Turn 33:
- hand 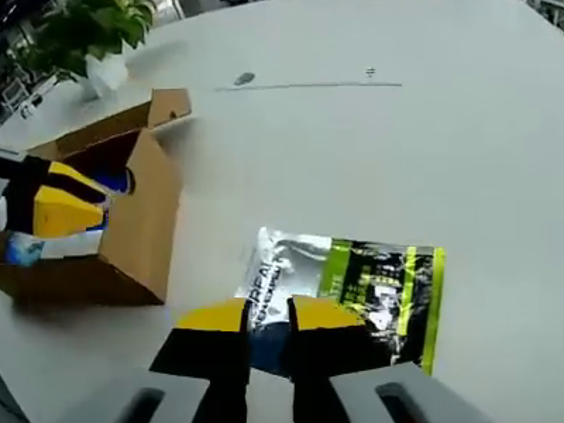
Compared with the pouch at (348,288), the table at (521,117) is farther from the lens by forty-eight millimetres.
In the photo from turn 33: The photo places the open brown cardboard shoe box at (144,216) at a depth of two hundred forty-five millimetres.
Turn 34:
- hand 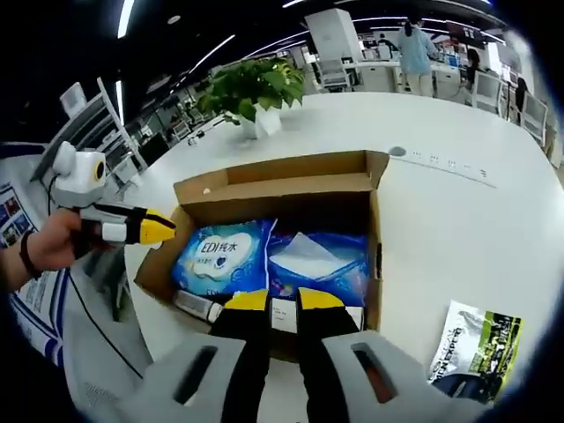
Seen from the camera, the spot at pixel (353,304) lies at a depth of one hundred twenty-nine millimetres.
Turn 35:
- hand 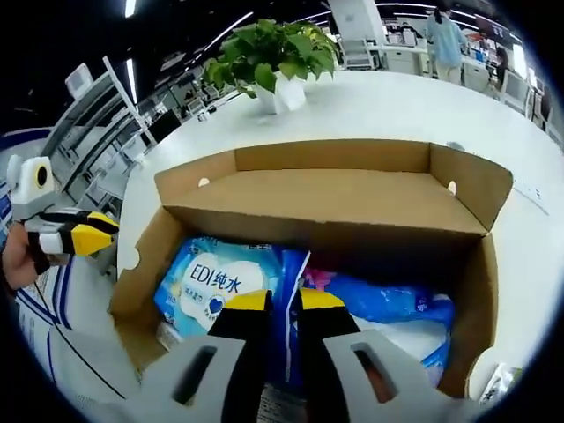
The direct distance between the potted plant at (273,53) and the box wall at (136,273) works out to four hundred ninety-two millimetres.
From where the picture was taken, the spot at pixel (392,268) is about one hundred three millimetres away.
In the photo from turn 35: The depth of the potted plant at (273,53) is three hundred twenty-four millimetres.
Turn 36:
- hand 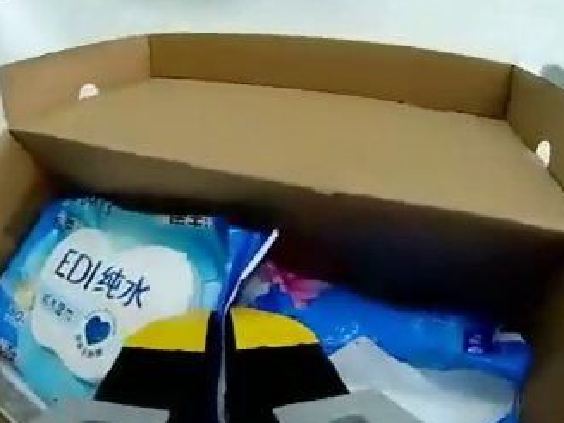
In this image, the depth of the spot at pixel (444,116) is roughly two hundred nine millimetres.
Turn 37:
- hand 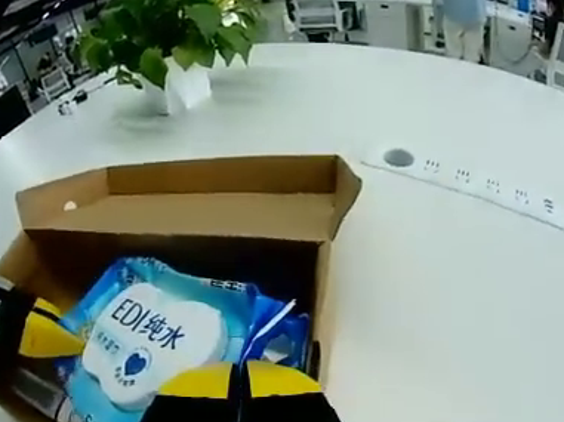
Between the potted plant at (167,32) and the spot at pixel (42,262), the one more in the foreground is the spot at pixel (42,262).
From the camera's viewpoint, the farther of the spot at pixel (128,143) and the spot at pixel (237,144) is the spot at pixel (128,143).
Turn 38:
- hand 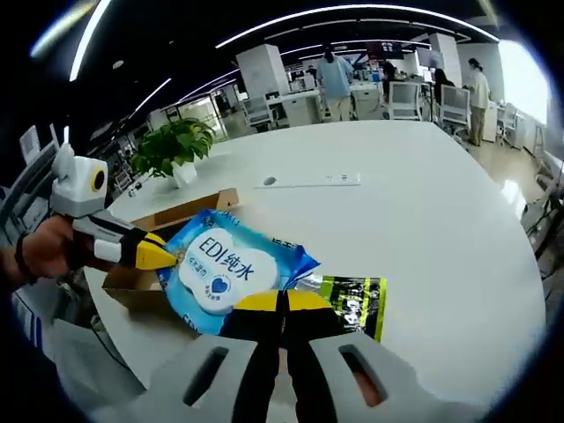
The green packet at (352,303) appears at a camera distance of two hundred twelve millimetres.
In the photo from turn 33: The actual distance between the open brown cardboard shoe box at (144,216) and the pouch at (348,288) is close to one hundred eighty-two millimetres.
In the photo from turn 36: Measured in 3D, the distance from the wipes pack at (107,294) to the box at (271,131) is one hundred eight millimetres.
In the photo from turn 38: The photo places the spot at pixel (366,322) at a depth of one hundred eighty-four millimetres.
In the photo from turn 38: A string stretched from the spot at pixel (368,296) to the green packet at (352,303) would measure twenty-four millimetres.
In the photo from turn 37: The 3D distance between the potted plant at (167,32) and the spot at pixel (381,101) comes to three hundred ninety-one millimetres.
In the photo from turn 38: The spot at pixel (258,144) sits eight hundred seventy-one millimetres from the camera.
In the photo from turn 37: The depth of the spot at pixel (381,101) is five hundred ten millimetres.
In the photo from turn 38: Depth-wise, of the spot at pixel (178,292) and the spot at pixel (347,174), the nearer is the spot at pixel (178,292).
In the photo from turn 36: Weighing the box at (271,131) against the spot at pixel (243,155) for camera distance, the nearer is the spot at pixel (243,155).
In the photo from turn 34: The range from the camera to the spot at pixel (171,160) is nine hundred seventy-six millimetres.
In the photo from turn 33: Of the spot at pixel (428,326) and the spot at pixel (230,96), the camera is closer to the spot at pixel (428,326).
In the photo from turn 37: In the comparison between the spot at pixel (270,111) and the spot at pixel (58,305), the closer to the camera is the spot at pixel (58,305).
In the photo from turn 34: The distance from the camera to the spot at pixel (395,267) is one hundred eighty-five millimetres.
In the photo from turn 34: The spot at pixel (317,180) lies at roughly two hundred sixty-six millimetres from the camera.
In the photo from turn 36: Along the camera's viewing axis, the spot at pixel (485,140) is one hundred seventy-one millimetres out.
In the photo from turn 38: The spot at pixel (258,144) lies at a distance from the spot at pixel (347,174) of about five hundred forty-nine millimetres.
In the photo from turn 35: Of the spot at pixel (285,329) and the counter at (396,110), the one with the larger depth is the counter at (396,110).
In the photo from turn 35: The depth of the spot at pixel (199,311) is one hundred thirty-five millimetres.
